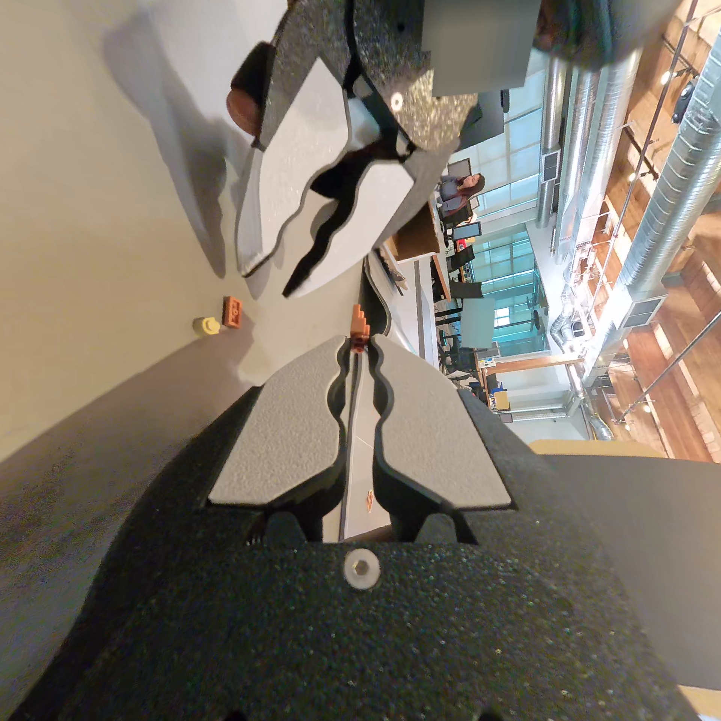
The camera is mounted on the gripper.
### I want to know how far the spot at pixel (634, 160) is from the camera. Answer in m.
4.25

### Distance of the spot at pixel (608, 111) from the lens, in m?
3.88

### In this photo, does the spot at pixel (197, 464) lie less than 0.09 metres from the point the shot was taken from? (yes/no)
yes

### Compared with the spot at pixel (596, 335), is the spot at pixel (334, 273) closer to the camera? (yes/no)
yes

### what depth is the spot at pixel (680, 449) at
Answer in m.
4.08

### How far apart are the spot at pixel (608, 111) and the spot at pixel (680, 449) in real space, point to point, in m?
4.55

